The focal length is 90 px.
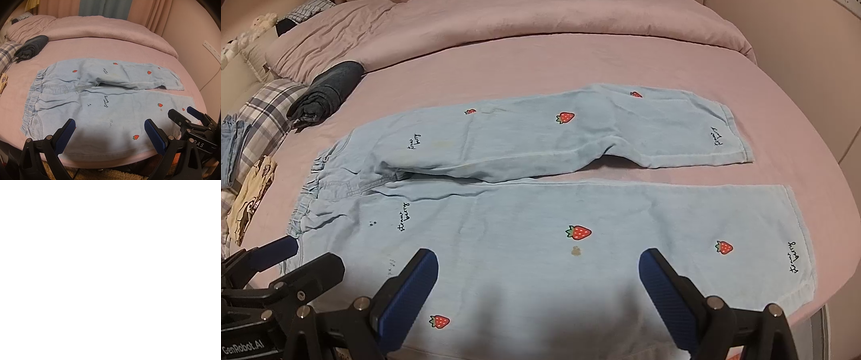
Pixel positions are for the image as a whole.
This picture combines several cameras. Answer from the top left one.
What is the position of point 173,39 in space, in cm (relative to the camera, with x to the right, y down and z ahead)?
(89.6, -76.9, 77.6)

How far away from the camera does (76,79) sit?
0.235 metres

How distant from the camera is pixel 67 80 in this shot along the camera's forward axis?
23.2cm

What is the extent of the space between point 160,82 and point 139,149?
24.7cm

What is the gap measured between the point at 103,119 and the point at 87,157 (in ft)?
0.312

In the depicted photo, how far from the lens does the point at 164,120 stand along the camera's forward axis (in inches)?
8.41

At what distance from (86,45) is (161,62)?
46.6cm

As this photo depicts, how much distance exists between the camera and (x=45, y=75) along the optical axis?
224 millimetres

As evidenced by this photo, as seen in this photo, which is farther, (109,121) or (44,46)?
(44,46)

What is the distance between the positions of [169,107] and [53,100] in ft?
1.214

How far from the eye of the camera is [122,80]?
0.235 metres

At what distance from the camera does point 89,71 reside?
22.1 centimetres

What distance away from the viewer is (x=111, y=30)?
482 mm

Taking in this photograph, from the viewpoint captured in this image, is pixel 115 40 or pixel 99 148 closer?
pixel 99 148

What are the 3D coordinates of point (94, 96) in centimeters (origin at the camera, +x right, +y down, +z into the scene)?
(-4.2, 0.9, 22.2)

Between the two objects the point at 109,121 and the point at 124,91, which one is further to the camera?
the point at 124,91

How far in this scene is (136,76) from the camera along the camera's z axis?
0.264 metres

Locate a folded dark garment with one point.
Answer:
[32, 47]

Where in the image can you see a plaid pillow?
(7,51)

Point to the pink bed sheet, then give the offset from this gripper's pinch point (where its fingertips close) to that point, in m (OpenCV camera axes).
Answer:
(110,47), offset (0.001, -0.289, 0.299)
